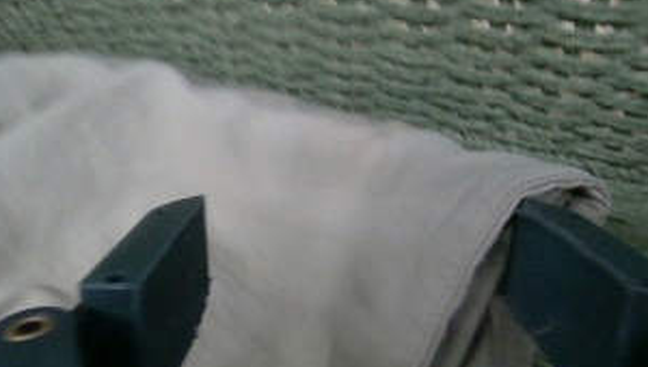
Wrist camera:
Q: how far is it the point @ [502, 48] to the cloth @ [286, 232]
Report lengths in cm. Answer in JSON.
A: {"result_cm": 9.5}
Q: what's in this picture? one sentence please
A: a light grey piece of fabric with a stitched edge lies on a green woven surface, with dark gripper fingers in front of it.
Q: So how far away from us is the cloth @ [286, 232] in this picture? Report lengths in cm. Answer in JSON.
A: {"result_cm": 16.7}
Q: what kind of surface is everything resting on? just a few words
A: a green woven surface
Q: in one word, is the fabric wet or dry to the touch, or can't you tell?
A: unknown
